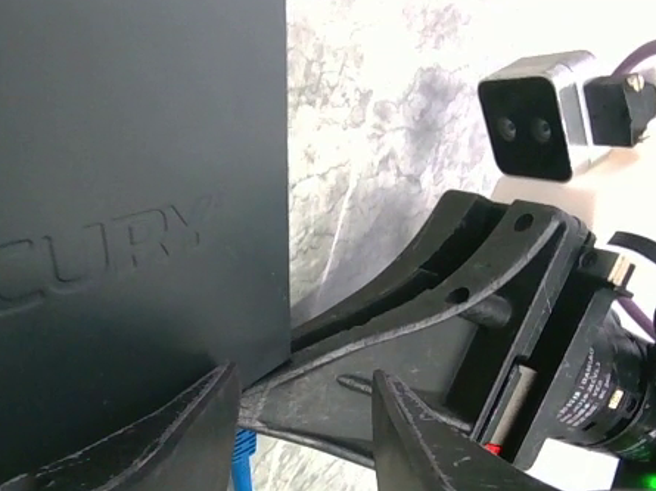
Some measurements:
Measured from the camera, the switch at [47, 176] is 0.098 m away.
